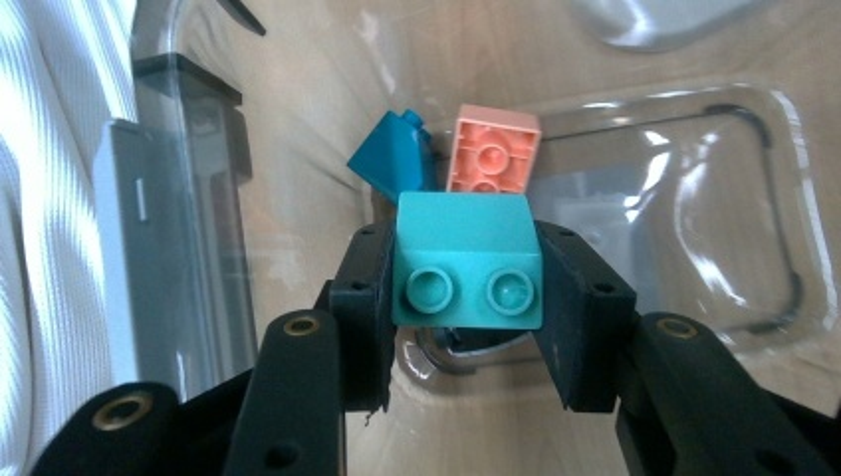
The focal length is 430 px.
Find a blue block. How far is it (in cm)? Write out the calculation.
Location: (395, 155)
Endpoints: (370, 131), (436, 183)
Apparent size = √((436 - 370)² + (183 - 131)²) = 84 px
Real size ≈ 3.3 cm
Depth = focal length × real size / apparent size = 430 × 3.3 / 84 = 16.9 cm
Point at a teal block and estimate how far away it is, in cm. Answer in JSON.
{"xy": [469, 260], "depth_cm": 9.6}
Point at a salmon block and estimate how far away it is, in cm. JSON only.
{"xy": [492, 149], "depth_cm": 17.0}
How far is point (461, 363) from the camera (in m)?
0.200
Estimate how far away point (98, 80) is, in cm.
22.6
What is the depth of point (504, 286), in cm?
9.6
